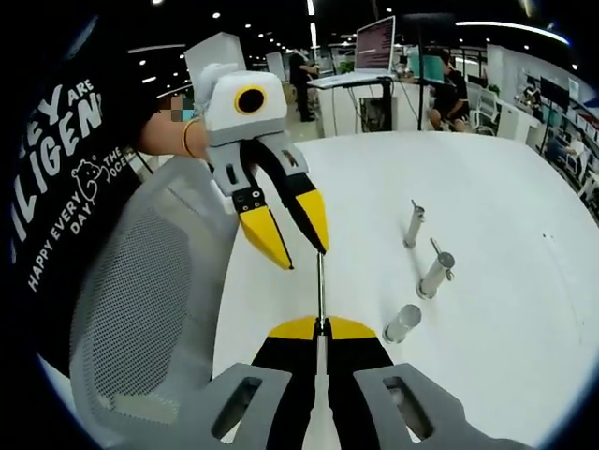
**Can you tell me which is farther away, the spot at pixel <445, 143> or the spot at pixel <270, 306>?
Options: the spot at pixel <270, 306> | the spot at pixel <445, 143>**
the spot at pixel <445, 143>

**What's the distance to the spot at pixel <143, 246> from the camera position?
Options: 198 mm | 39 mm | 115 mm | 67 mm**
198 mm

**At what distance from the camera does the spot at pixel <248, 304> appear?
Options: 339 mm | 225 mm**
225 mm

